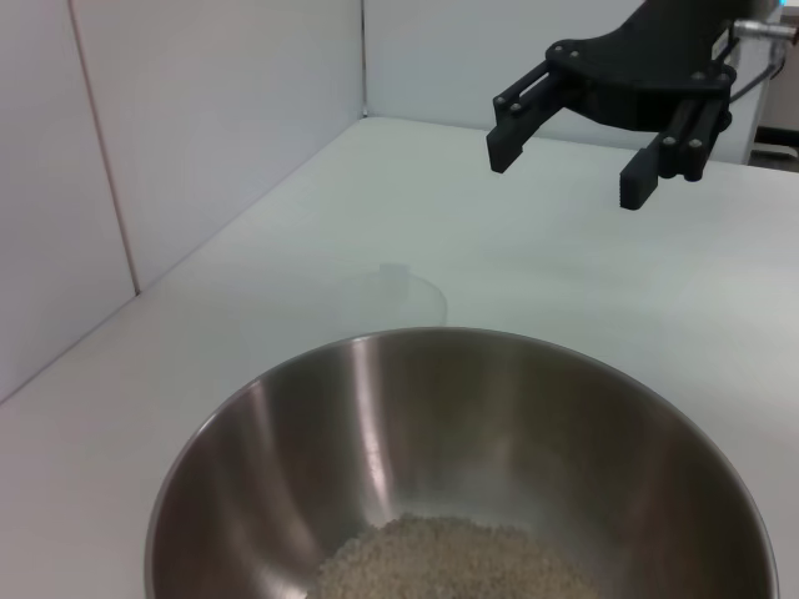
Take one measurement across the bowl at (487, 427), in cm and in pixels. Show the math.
True size ≈ 21.2 cm
Opposite edges: (175, 463), (728, 463)
Apparent size = 728 - 175 = 553 px
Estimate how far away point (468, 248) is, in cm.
60.6
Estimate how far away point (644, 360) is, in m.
0.488
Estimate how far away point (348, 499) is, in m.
0.368
